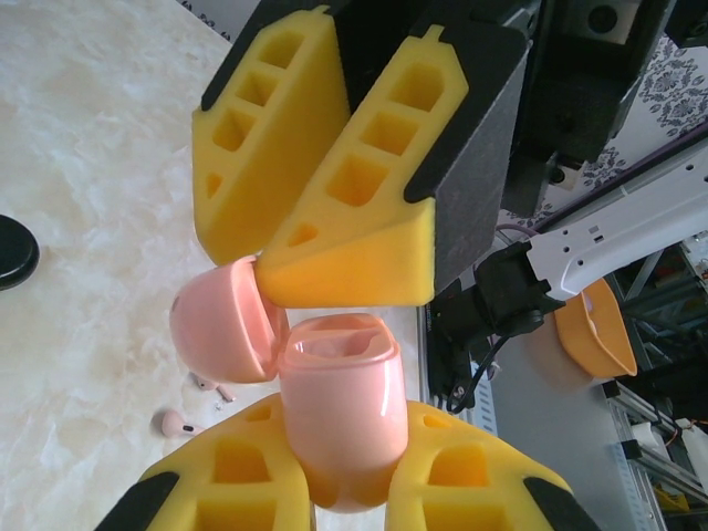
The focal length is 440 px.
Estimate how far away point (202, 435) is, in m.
0.072
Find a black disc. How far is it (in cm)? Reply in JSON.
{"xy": [18, 243], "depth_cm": 25.8}
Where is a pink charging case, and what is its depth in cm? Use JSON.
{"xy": [337, 364], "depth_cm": 6.4}
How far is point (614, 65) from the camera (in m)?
0.101
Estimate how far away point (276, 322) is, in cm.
8.7
